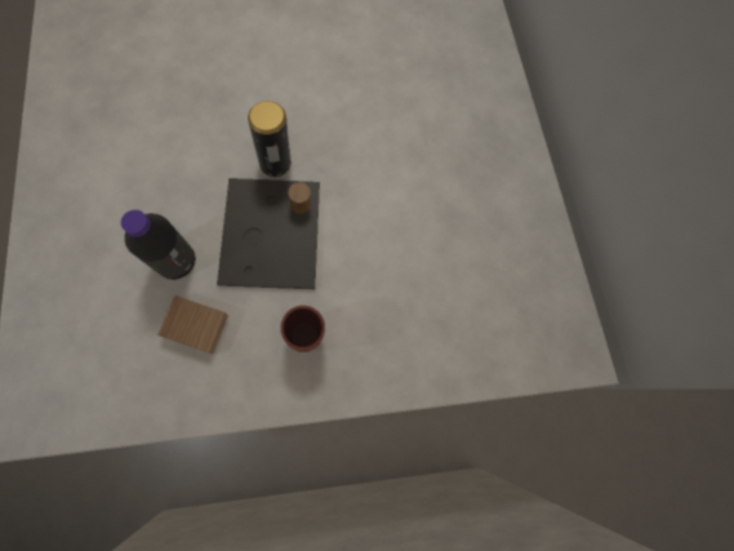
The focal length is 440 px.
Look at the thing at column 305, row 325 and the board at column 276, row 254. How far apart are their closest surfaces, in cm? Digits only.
4.5
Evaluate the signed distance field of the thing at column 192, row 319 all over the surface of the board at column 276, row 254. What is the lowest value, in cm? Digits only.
3.6
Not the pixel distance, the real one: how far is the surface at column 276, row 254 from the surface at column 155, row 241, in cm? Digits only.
18.5
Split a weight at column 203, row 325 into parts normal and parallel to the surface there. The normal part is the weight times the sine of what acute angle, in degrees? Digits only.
90
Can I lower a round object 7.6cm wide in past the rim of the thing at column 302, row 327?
No
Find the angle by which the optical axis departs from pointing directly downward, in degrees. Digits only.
16
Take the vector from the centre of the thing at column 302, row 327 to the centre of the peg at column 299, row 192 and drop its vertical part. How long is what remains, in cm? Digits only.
20.5
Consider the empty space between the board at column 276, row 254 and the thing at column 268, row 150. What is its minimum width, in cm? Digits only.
0.7
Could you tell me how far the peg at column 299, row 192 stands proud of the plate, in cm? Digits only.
4.3
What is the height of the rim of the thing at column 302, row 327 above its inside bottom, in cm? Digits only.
8.2
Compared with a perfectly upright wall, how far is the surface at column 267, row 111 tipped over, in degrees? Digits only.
90
